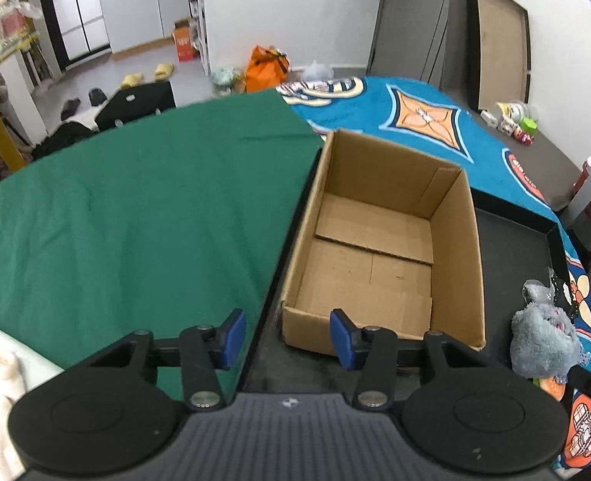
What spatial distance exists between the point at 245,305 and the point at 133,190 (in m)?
0.228

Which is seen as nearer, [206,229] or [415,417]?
[415,417]

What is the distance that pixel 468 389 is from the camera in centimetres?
5.5

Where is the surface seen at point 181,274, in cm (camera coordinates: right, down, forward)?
(-11.6, 3.4, 27.3)

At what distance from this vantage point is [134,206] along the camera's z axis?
322 millimetres

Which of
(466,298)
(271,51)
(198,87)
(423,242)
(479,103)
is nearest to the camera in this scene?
(466,298)

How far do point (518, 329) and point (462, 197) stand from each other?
0.495 feet

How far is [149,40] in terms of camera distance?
1614mm

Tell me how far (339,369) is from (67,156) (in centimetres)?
53.7

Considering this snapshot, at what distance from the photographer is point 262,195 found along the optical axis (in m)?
0.335

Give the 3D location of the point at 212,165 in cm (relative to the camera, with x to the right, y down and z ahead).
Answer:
(-11.0, -10.0, 36.3)

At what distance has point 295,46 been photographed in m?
1.179

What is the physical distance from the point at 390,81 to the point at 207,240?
504 millimetres

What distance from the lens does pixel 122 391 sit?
0.174ft

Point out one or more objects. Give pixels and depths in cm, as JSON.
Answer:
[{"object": "empty cardboard box", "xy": [384, 252], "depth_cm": 27.6}, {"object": "green cloth", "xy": [138, 205], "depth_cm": 32.4}]

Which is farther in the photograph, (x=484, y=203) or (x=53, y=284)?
(x=484, y=203)

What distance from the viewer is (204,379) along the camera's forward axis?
0.065m

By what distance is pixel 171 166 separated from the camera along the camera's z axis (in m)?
0.361
